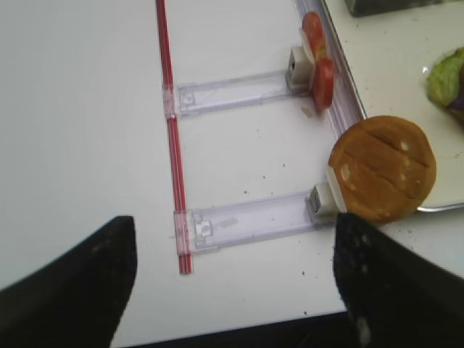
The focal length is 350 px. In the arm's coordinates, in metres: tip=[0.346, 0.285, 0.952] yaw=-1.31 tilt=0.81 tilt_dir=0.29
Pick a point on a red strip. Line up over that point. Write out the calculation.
Red strip: at (175, 145)
Spot straight below the gripper: (239, 289)
Gap right in the image ≈ -0.063 m
Gap up in the image ≈ 0.137 m
Image right, in the arm's axes = (cos(yaw), sin(yaw)) = (cos(-1.31), sin(-1.31)) = (0.258, -0.966)
Image up, in the arm's axes = (-sin(yaw), cos(yaw)) = (0.966, 0.258)
Move = gap right × image right + gap up × image up = -0.063 × (0.258, -0.966) + 0.137 × (0.966, 0.258) = (0.116, 0.096) m
Target = tip + move = (0.346, 0.285) + (0.116, 0.096) = (0.462, 0.381) m
Length of the move = √(0.116² + 0.096²) = 0.151 m
Lined up before the move (within 0.02 m)? 0.151 ≥ 0.02, so no
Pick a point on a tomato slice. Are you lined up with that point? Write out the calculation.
Tomato slice: at (322, 83)
Spot straight below the gripper: (239, 289)
Gap right in the image ≈ 0.078 m
Gap up in the image ≈ 0.168 m
Image right, in the arm's axes = (cos(yaw), sin(yaw)) = (cos(-1.31), sin(-1.31)) = (0.258, -0.966)
Image up, in the arm's axes = (-sin(yaw), cos(yaw)) = (0.966, 0.258)
Move = gap right × image right + gap up × image up = 0.078 × (0.258, -0.966) + 0.168 × (0.966, 0.258) = (0.182, -0.032) m
Target = tip + move = (0.346, 0.285) + (0.182, -0.032) = (0.528, 0.253) m
Length of the move = √(0.182² + (-0.032)²) = 0.185 m
Lined up (within 0.02 m)? 0.185 ≥ 0.02, so no
